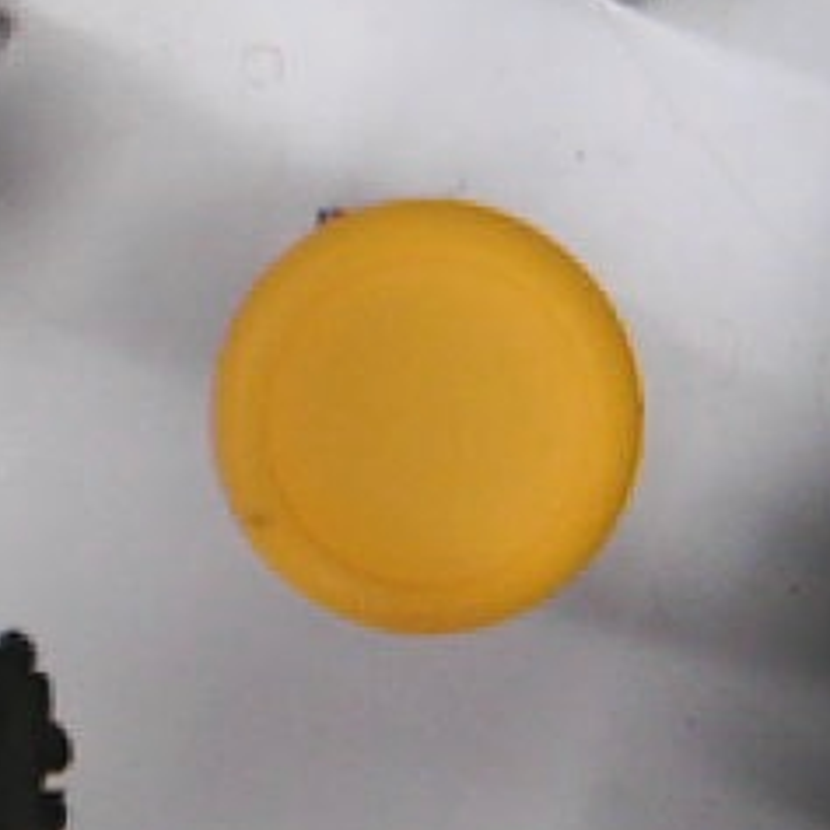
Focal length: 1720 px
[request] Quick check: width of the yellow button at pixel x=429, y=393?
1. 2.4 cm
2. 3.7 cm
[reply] 2
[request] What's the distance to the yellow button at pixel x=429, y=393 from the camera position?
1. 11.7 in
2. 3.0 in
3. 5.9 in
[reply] 3
